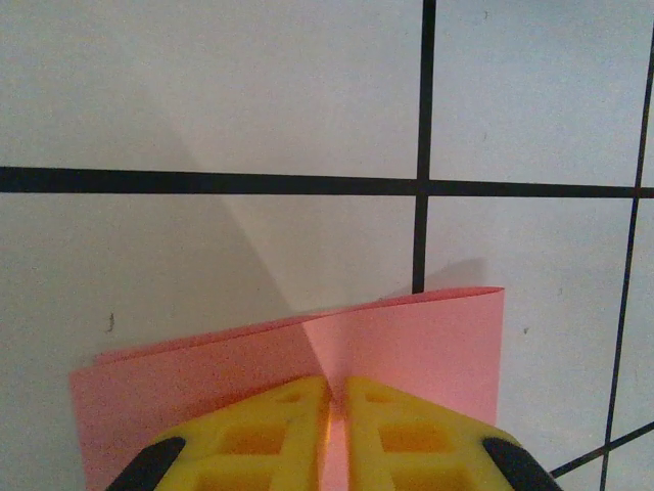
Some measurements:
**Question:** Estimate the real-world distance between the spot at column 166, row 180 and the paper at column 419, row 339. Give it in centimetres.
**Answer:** 7.0 centimetres

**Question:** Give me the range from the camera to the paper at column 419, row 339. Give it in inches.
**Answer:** 4.0 inches

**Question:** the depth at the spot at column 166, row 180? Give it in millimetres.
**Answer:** 72 millimetres

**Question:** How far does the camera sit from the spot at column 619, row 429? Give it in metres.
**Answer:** 0.161 metres

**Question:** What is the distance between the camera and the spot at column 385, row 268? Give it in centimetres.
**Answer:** 9.7 centimetres

